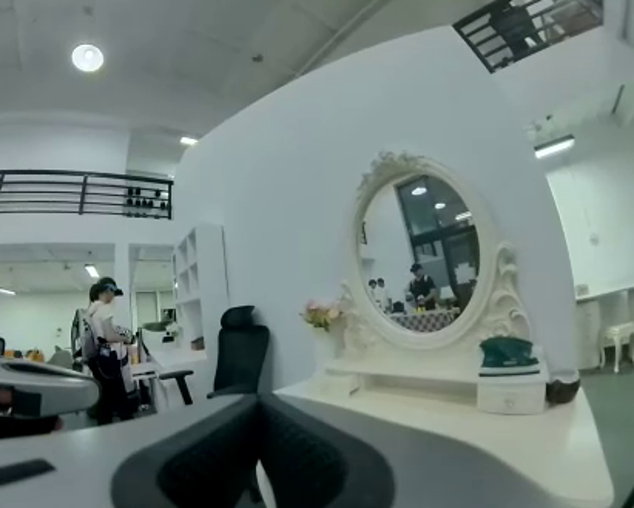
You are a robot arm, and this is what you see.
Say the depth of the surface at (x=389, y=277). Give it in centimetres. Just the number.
92.0
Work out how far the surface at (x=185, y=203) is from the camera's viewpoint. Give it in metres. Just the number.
2.885
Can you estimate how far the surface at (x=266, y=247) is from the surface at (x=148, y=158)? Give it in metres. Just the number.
4.836
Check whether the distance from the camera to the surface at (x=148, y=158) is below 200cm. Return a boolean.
False
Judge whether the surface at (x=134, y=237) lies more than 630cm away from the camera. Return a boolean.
False
